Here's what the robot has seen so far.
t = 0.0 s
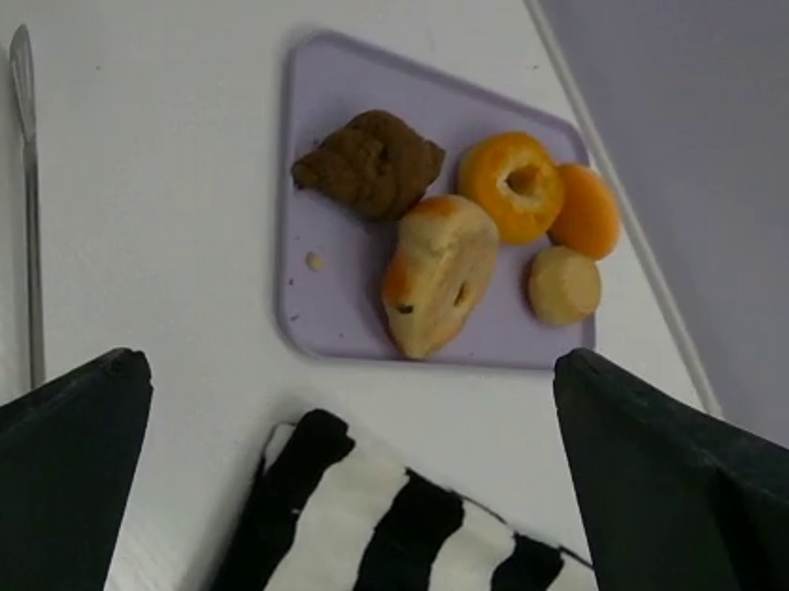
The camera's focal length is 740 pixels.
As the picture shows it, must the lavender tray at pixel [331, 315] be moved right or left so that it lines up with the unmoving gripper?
right

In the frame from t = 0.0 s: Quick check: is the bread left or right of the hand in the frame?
right

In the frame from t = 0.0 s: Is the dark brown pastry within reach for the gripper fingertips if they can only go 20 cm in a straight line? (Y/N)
N.

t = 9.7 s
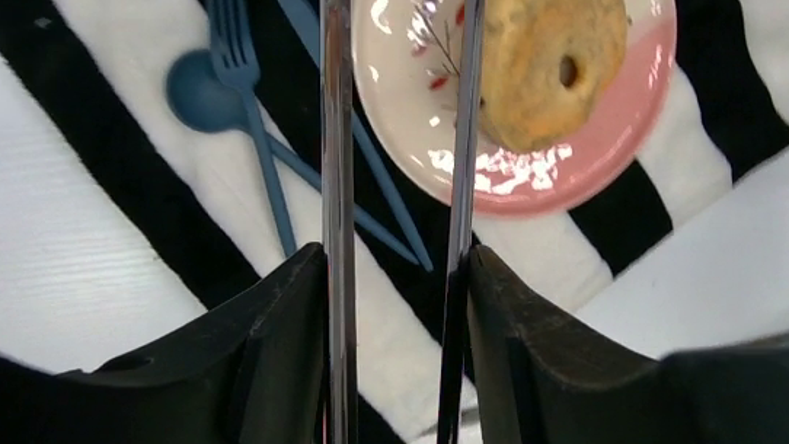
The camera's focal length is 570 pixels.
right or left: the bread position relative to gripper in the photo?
right

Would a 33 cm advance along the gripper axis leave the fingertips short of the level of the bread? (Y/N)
N.

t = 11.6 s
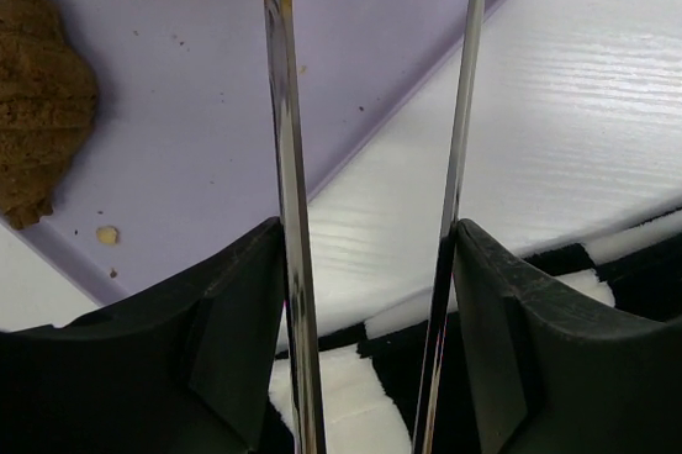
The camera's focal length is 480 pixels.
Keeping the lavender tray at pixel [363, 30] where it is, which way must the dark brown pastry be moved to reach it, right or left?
right

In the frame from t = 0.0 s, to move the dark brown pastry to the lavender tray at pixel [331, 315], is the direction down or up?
down

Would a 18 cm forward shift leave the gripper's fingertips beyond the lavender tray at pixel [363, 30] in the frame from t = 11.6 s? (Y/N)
Y.

